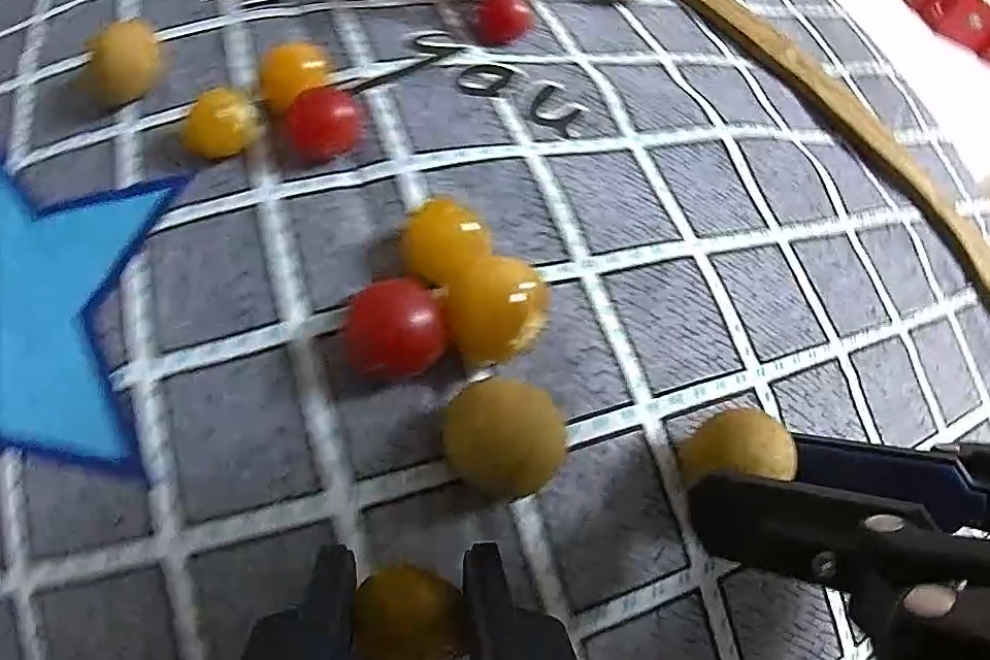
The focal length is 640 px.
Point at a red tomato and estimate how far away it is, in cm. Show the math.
Position in the image: (394, 330)
Endpoints: (343, 340), (443, 318)
Apparent size = sqrt((443 - 343)^2 + (340 - 318)^2) = 102 px
Actual size ≈ 2.2 cm
Distance from the camera = focal length * actual size / apparent size = 640 * 2.2 / 102 = 13.8 cm
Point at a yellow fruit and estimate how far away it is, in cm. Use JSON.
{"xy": [750, 441], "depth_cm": 12.6}
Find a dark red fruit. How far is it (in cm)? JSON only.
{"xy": [503, 18], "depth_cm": 18.9}
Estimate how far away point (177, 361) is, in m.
0.146
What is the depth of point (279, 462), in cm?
14.0
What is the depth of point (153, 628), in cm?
12.4
